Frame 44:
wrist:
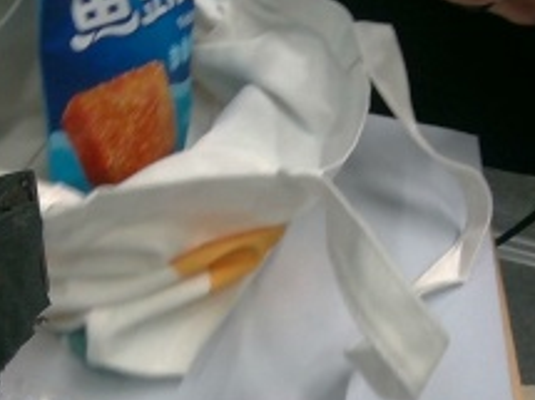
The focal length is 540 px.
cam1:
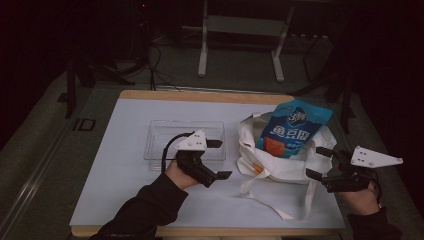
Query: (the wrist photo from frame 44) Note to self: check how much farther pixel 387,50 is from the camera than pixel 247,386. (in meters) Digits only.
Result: 0.064
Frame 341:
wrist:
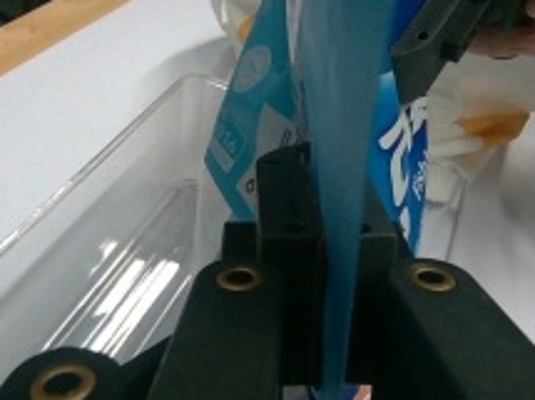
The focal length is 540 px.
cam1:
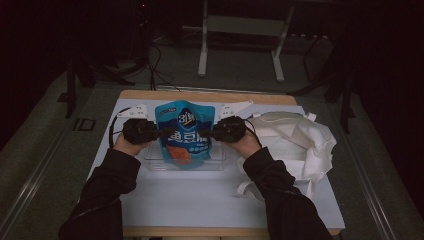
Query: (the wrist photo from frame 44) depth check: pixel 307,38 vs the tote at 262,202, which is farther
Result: pixel 307,38
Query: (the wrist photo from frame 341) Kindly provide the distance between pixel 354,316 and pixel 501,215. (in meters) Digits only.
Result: 0.322
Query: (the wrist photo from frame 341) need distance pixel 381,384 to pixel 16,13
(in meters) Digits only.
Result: 1.856
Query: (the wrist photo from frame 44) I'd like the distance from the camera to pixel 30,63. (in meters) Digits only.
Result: 0.303
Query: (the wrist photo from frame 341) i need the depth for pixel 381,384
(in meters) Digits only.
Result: 0.079
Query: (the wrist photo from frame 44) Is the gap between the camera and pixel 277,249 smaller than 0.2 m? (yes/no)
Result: no
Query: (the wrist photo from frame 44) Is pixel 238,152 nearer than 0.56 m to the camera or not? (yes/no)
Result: yes
